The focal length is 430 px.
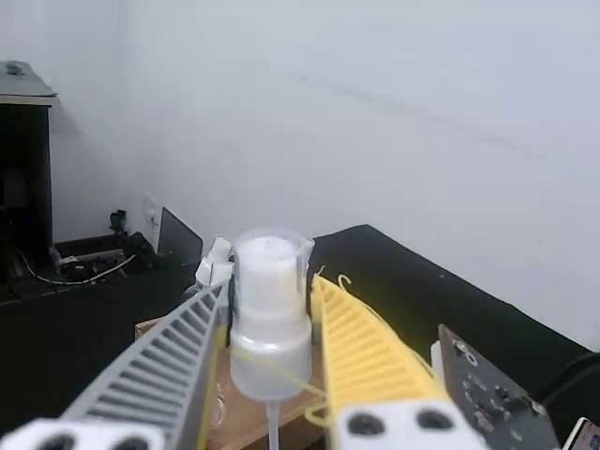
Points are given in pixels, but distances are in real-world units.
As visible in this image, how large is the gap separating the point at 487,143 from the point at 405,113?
0.130m

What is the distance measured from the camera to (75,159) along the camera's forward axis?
1401mm

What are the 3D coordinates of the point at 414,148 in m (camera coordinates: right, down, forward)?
(0.191, -0.105, 0.641)

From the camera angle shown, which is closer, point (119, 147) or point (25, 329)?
point (25, 329)

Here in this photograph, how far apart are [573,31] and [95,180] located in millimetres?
1382

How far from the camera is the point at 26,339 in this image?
0.447 meters

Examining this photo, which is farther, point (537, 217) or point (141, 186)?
point (141, 186)

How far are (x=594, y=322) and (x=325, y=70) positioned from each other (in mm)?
534

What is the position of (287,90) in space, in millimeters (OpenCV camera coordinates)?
(-1, -244, 814)

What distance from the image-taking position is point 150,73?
46.48 inches

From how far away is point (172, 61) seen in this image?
3.561ft

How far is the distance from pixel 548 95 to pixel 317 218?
427 mm

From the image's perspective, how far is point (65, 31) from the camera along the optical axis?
124.8 cm

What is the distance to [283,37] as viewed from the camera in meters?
0.790

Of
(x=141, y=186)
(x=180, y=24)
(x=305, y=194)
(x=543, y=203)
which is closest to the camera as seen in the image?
(x=543, y=203)

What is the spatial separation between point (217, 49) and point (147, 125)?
1.363 feet

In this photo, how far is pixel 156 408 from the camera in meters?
0.081

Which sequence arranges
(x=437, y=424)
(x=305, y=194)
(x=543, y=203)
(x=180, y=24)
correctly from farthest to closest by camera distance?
(x=180, y=24) → (x=305, y=194) → (x=543, y=203) → (x=437, y=424)

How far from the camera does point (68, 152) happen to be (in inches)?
54.59

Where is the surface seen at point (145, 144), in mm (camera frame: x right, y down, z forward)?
(-428, -223, 1292)

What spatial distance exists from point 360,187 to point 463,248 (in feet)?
0.650

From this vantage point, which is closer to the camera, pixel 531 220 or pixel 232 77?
pixel 531 220

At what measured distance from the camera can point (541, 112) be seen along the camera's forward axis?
0.512m
